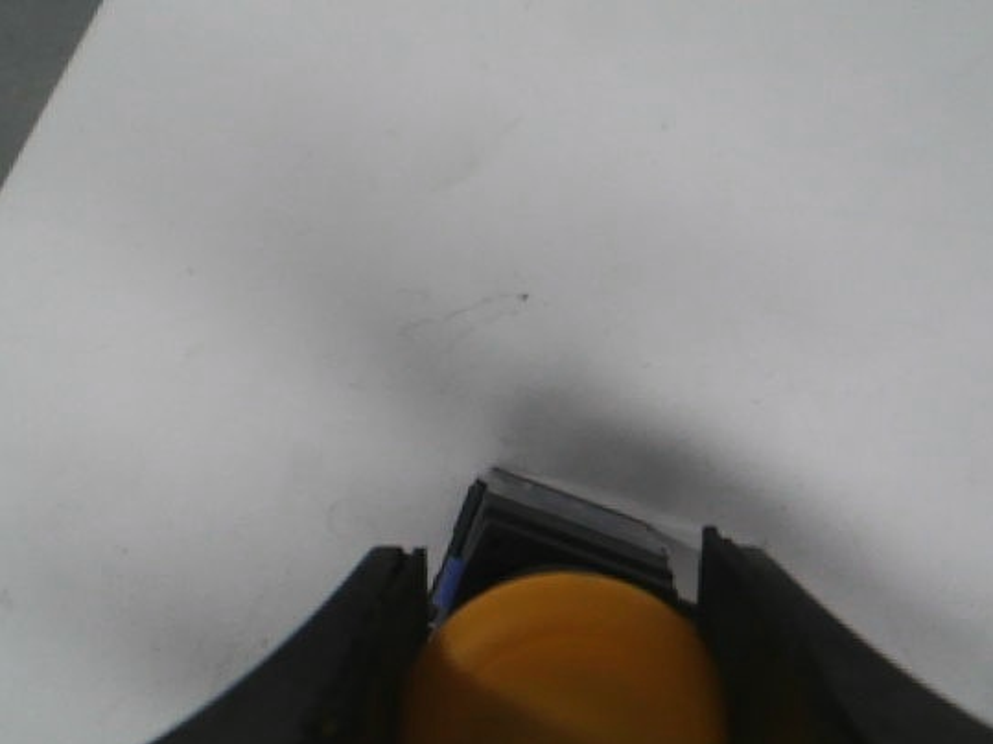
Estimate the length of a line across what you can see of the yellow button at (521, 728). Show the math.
Real size: about 3.7 cm
Edge pixels: (402, 728), (723, 728)
Size in the image = 723 - 402 = 321 px
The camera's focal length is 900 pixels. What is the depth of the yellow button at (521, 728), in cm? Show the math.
Depth = focal length * real size / size in the image = 900 * 3.7 / 321 = 10.4 cm
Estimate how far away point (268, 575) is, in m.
0.174
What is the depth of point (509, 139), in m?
0.168
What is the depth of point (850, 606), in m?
0.180
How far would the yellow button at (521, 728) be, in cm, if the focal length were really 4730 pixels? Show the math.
Depth = focal length * real size / size in the image = 4730 * 3.7 / 321 = 54.5 cm
